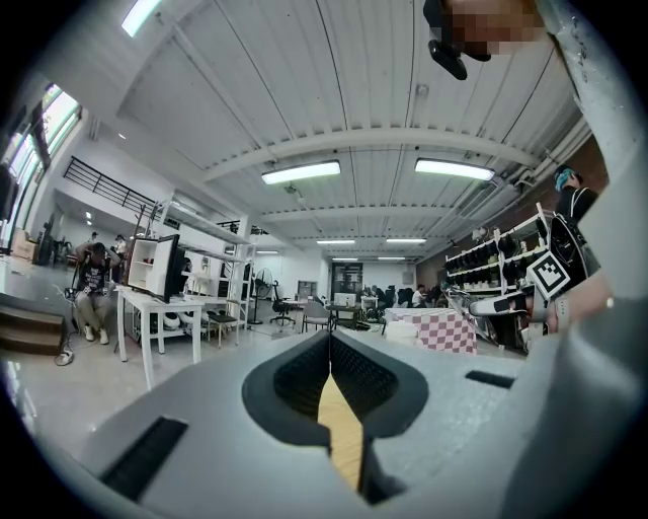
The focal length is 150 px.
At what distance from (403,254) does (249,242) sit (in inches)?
173.47

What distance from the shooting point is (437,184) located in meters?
2.336

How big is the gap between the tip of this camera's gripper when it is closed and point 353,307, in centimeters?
295.3

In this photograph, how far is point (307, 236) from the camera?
5.083 meters

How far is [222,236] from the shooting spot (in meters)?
2.730

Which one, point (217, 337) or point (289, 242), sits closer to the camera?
point (217, 337)

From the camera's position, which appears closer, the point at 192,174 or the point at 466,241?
the point at 192,174

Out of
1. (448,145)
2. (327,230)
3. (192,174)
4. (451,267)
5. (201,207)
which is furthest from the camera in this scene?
(201,207)

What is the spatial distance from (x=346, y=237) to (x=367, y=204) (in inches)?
70.68

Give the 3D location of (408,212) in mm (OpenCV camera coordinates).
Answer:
(1881, -1029, 3208)

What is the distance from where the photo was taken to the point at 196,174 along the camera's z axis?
208.5 centimetres

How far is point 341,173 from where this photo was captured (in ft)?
7.987

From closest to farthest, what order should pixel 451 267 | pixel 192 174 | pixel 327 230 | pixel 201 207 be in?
pixel 192 174 < pixel 451 267 < pixel 327 230 < pixel 201 207

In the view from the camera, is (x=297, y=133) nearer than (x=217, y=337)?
Yes

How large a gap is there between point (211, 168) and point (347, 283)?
15.163ft

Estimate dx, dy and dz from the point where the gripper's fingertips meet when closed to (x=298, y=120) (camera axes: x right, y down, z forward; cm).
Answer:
(-35.8, -172.4, 136.9)

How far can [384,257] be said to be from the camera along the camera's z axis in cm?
467.4

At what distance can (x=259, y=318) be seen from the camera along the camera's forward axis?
3.871 meters

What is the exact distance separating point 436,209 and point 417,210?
48.5cm

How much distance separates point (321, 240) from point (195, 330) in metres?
3.994

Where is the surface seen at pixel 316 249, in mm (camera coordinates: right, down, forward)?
(-333, -227, 4844)

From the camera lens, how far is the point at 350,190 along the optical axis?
2877 millimetres

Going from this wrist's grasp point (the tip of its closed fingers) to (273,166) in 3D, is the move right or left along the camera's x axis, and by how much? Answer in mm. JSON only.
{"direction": "left", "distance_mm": 902}

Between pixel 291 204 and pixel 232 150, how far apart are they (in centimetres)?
179.3

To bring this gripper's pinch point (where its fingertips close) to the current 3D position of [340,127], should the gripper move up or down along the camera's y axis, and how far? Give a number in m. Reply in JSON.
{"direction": "up", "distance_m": 1.672}

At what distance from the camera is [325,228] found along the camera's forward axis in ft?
15.562

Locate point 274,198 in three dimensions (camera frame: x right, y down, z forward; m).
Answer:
(-1.184, -1.341, 3.258)
